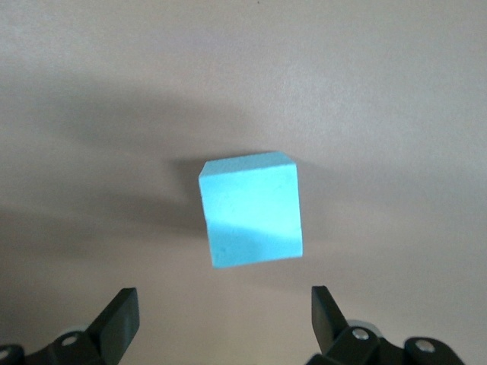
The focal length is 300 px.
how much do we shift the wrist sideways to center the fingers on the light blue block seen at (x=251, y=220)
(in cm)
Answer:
Right 1.5 centimeters
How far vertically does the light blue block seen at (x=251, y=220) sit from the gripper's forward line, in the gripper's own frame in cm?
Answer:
Up 3.6 centimeters
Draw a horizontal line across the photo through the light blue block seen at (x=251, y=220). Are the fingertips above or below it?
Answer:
Below
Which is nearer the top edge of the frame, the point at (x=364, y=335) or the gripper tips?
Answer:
The gripper tips
